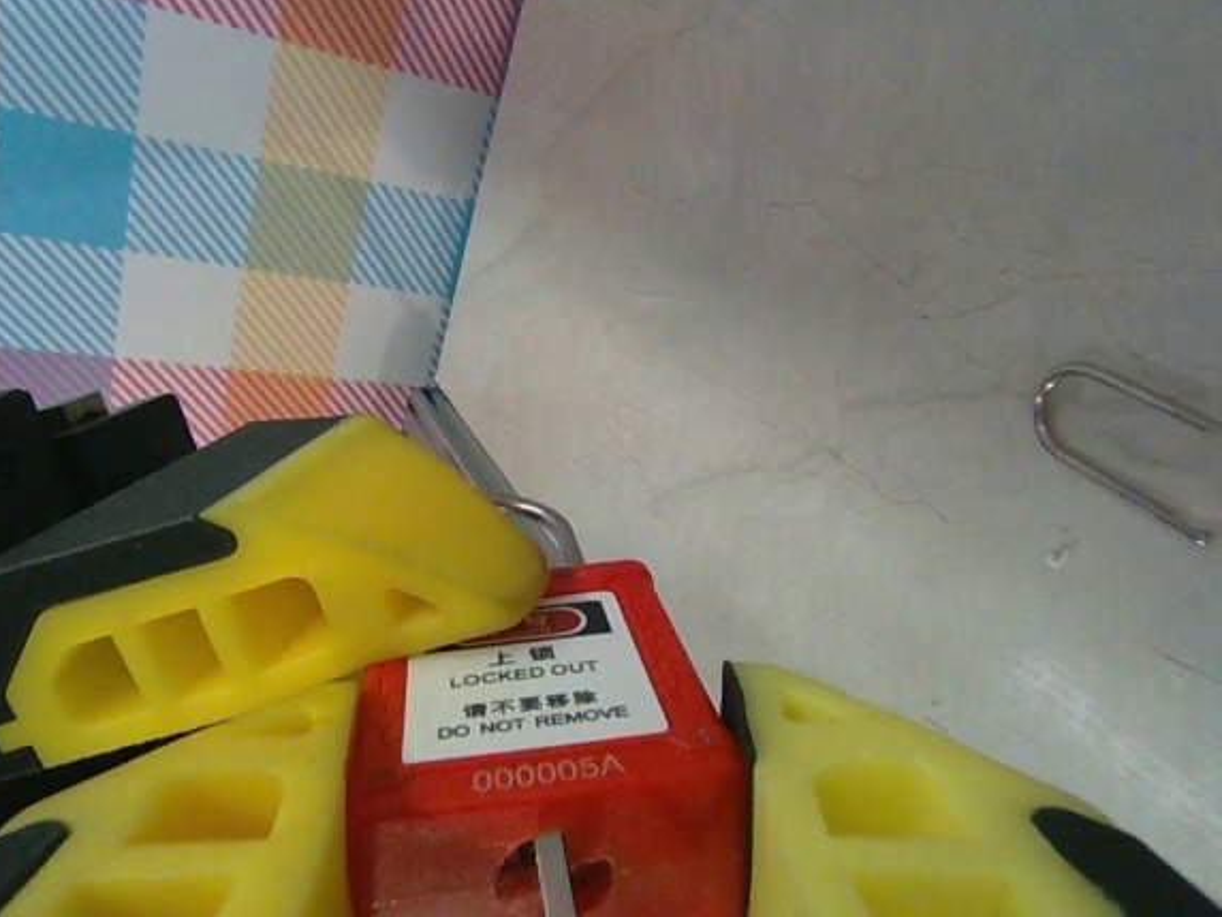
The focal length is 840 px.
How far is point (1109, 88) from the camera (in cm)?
23.7
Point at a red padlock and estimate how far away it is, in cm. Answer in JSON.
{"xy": [560, 802], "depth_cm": 7.5}
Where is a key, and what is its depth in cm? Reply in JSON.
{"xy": [554, 879], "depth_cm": 7.5}
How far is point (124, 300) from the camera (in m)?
0.64
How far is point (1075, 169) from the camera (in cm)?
24.4
